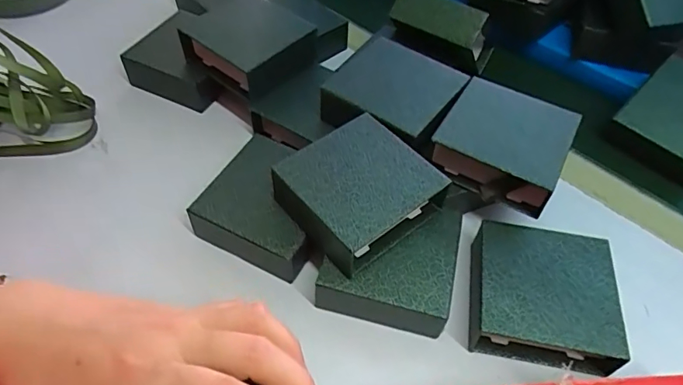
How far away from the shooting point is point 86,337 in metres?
0.22

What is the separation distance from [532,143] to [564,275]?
97 millimetres

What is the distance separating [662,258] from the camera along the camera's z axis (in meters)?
0.39

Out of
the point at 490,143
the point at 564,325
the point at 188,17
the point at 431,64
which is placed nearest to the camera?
the point at 564,325

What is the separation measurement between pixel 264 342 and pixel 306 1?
1.384ft

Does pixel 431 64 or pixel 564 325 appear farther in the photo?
pixel 431 64

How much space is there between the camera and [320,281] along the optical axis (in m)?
0.32

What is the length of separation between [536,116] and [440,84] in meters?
0.08

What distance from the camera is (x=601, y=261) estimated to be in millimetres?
338

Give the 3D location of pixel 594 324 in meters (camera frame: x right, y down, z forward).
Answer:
(0.164, 0.086, 0.309)

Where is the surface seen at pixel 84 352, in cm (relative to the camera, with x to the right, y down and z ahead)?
(-11.6, 7.2, 21.6)

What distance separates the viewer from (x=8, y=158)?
16.20 inches

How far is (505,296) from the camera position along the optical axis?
1.042ft

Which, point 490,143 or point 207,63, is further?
point 207,63

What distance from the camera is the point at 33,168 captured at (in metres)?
0.41

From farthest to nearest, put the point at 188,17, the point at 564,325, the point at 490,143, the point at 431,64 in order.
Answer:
the point at 188,17
the point at 431,64
the point at 490,143
the point at 564,325

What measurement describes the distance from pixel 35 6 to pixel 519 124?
0.52m

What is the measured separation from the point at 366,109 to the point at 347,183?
2.99 inches

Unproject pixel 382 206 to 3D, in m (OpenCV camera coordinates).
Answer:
(0.027, 0.009, 0.315)

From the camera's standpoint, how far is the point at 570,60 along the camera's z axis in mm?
520

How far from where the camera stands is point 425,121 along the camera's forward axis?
14.64 inches

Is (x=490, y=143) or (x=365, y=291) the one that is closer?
(x=365, y=291)

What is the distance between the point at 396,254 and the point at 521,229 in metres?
0.10
